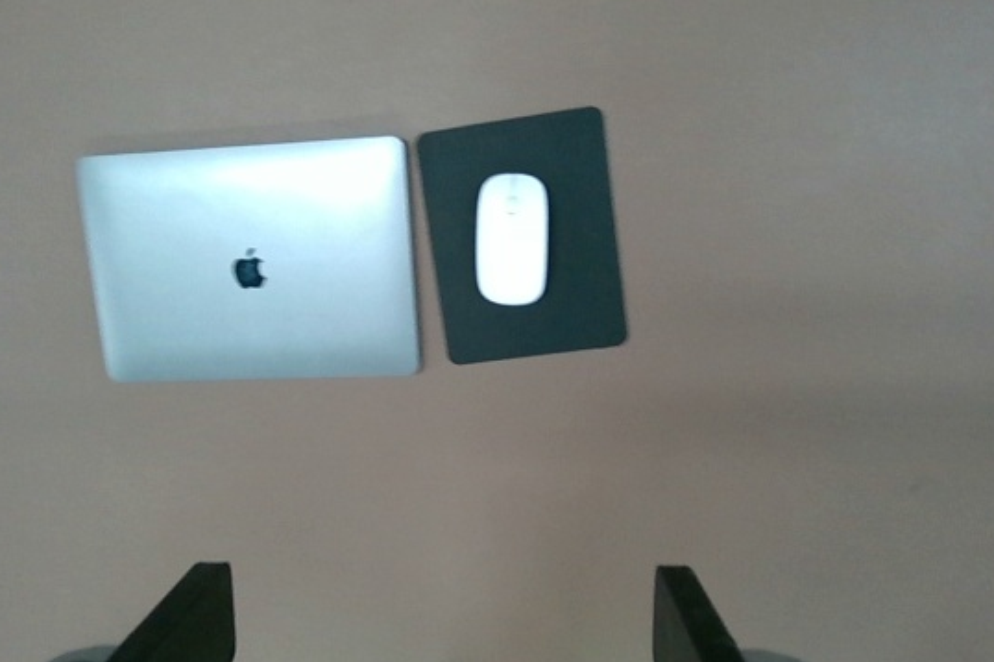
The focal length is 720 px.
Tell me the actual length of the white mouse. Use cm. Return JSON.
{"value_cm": 11.1}
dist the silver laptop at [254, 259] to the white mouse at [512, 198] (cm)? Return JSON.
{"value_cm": 24.1}
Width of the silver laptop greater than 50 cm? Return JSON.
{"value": false}
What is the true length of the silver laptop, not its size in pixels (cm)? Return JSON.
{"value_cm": 30.4}
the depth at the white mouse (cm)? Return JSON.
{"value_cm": 61.2}
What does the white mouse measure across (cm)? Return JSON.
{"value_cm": 6.0}
